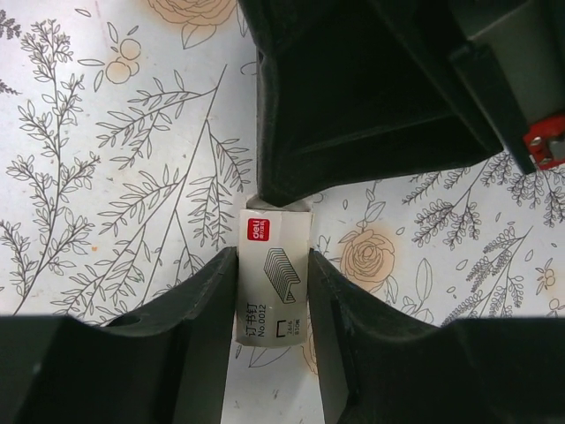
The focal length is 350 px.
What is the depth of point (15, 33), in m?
0.132
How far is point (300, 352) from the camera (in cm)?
16.0
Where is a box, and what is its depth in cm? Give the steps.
Location: (274, 233)
Endpoints: (269, 346), (276, 207)
Apparent size = sqrt((276 - 269)^2 + (346 - 207)^2) = 139 px
Real size: about 5.5 cm
Distance = focal length * real size / apparent size = 350 * 5.5 / 139 = 13.8 cm
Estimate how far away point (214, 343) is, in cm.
10.6
